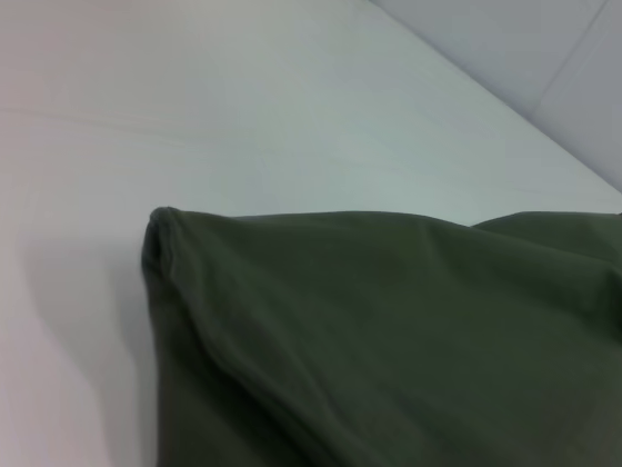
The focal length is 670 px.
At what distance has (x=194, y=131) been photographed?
1.371 feet

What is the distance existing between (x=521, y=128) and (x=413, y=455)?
71.2cm

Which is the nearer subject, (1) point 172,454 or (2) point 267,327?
(1) point 172,454

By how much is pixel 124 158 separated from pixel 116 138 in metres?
0.020

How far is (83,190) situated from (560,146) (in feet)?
2.540

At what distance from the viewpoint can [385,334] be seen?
317mm

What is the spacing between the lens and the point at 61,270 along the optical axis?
0.856ft

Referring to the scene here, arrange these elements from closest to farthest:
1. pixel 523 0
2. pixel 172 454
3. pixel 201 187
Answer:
pixel 172 454, pixel 201 187, pixel 523 0

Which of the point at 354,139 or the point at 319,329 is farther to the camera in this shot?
the point at 354,139

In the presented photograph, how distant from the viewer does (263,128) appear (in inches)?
18.69

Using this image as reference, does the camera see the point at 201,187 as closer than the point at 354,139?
Yes

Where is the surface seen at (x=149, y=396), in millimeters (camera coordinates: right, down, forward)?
(-54, 55, 230)

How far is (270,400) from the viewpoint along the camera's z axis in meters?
0.241

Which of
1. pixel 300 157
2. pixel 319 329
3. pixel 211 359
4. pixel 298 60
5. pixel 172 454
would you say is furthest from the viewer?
pixel 298 60

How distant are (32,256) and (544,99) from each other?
84.0 centimetres

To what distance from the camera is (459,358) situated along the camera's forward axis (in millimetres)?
328

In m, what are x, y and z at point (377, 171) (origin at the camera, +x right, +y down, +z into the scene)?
(0.050, -0.047, 0.509)

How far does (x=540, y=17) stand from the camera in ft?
3.141

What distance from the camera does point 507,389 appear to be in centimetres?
32.5

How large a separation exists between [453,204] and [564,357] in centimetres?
17.8

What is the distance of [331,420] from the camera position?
0.246m

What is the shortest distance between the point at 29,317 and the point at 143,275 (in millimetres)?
53

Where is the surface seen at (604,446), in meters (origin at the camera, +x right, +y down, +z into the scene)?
(0.142, 0.103, 0.328)
